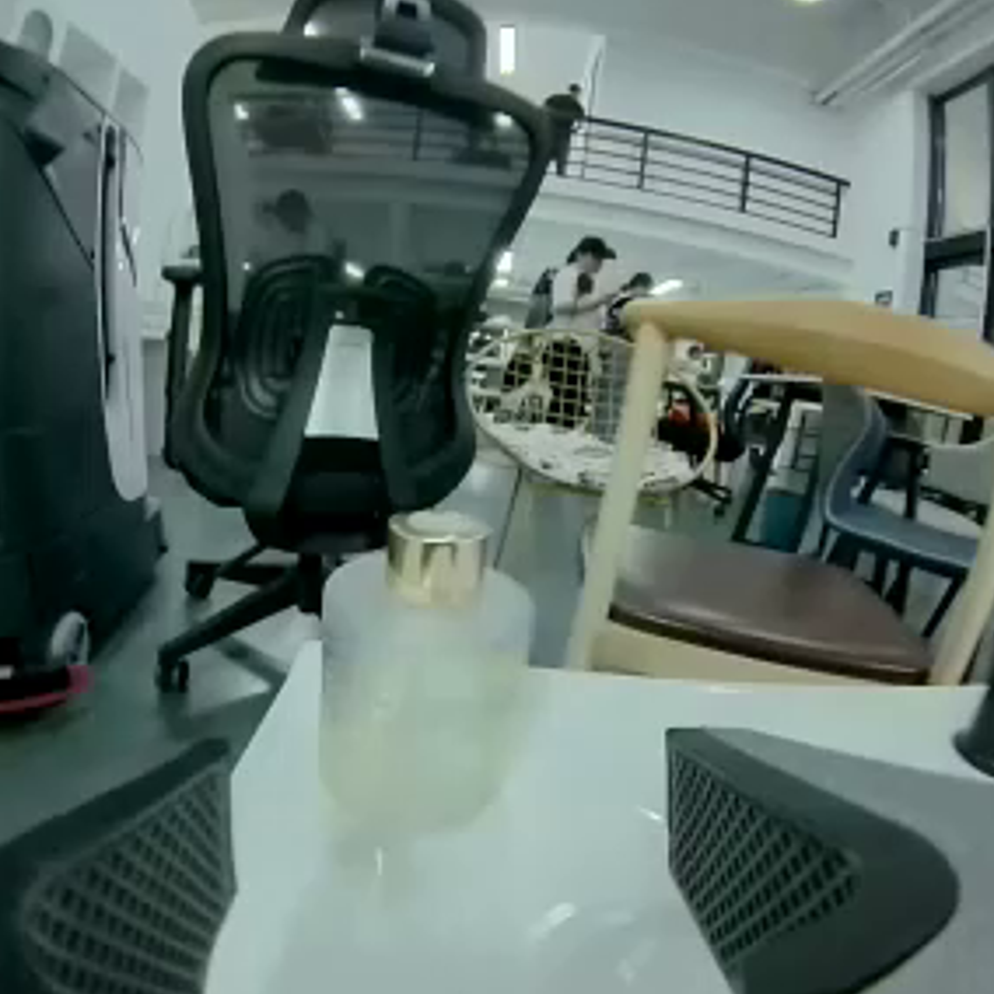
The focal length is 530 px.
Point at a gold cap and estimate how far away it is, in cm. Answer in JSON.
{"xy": [439, 551], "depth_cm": 14.7}
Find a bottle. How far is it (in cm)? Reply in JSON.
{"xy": [428, 638], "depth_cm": 14.6}
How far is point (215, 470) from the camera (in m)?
0.709
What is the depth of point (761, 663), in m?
0.418
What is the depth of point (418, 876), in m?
0.134
